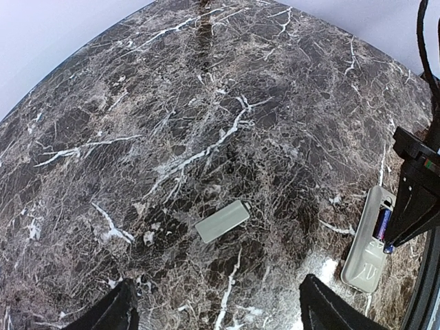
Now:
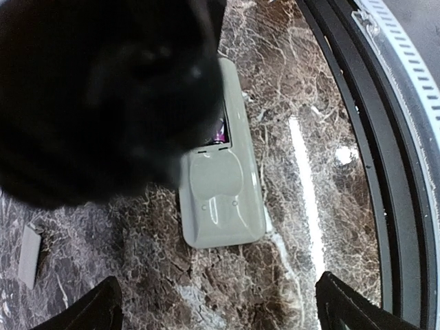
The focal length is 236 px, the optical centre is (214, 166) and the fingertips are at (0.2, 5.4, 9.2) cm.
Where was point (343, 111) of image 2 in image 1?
[421, 257]
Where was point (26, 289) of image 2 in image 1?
[196, 239]
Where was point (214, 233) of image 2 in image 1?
[361, 281]
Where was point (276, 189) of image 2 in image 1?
[381, 275]
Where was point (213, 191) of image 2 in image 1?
[371, 261]
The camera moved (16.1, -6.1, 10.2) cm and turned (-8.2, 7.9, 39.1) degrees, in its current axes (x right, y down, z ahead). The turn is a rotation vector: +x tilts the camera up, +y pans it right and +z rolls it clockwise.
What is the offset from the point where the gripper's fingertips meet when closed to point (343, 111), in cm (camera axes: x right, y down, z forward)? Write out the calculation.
Match in image 1: (421, 257)
Lens distortion: too large to triangulate
Depth by eye: about 16.1 cm
Right of the camera: about 10.0 cm
Down from the camera: about -4.3 cm
Offset = (right, down, depth) - fingertips = (10.0, -4.3, 16.1) - (0.2, 5.4, 9.2) = (9.8, -9.7, 6.9) cm
Between the fingers? no
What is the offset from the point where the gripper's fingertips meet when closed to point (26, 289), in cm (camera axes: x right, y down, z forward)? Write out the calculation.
Match in image 1: (196, 239)
Lens distortion: too large to triangulate
Depth by eye: about 14.5 cm
Right of the camera: about -17.0 cm
Down from the camera: about 11.2 cm
Offset = (right, down, depth) - fingertips = (-17.0, 11.2, 14.5) - (0.2, 5.4, 9.2) = (-17.2, 5.8, 5.3) cm
Between the fingers? no
